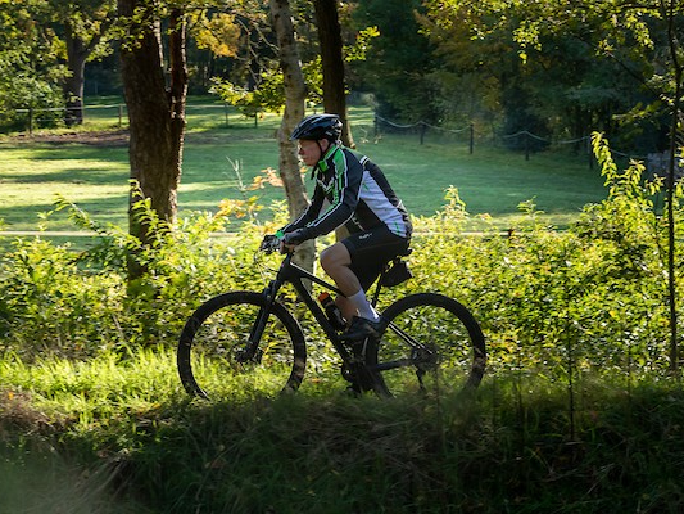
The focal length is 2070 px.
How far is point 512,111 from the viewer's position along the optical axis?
76.5 m

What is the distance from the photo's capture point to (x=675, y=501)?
10120 mm

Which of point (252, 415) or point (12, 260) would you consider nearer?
point (252, 415)

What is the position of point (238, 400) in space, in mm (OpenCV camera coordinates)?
(-576, 793, 11463)

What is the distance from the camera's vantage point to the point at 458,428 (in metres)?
10.7

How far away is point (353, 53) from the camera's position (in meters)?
23.6

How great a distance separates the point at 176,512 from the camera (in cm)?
1064

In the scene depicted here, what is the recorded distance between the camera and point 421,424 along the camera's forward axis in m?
10.8

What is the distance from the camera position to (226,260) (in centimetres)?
1903

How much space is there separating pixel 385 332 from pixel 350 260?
1.78 ft

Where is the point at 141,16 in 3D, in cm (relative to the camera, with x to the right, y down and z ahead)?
(-189, -227, 1949)

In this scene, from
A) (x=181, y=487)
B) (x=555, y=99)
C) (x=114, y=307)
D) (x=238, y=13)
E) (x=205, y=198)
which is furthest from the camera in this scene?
(x=555, y=99)

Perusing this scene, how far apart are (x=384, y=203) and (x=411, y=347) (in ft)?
2.99

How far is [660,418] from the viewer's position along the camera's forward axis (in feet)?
35.1

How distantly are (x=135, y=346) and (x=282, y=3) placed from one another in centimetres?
487

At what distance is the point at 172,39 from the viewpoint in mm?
24451

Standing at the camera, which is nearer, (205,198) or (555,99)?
(205,198)

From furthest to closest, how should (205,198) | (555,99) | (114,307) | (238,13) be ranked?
1. (555,99)
2. (205,198)
3. (238,13)
4. (114,307)

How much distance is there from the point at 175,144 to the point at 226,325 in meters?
11.8

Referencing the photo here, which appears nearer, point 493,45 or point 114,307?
point 114,307

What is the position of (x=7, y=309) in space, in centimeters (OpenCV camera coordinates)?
(-267, 41, 1647)

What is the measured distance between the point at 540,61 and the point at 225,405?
60.3 metres

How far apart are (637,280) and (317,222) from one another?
664 centimetres
